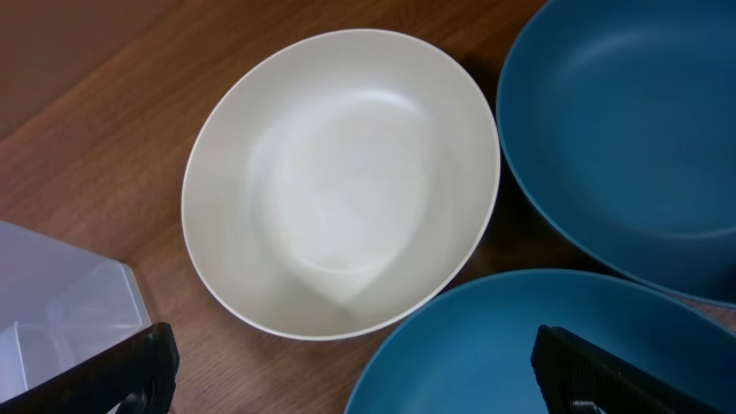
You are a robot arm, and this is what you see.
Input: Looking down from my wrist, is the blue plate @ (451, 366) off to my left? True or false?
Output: False
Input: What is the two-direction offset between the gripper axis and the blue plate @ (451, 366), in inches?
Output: 1.9 right, then 3.8 down
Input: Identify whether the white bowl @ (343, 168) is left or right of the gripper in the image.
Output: left
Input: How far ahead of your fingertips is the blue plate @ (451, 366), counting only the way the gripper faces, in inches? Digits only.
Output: 3.1
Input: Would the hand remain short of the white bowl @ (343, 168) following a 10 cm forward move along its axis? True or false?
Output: True
